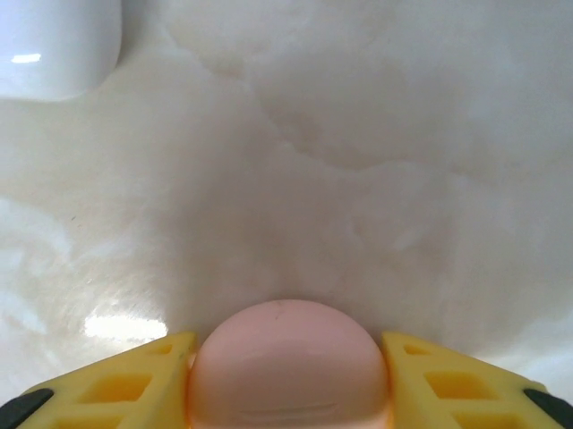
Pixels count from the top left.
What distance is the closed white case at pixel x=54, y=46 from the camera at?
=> 0.059 meters.
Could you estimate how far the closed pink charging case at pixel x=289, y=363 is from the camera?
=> 0.076 meters.
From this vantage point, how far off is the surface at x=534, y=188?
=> 0.081 meters.
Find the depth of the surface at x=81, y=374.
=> 0.069 meters.
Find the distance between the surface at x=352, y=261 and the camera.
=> 0.088 meters.
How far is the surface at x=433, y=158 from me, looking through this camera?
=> 0.080 meters.
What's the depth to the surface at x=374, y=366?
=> 0.079 meters.
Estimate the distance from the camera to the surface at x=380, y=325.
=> 0.093 meters.
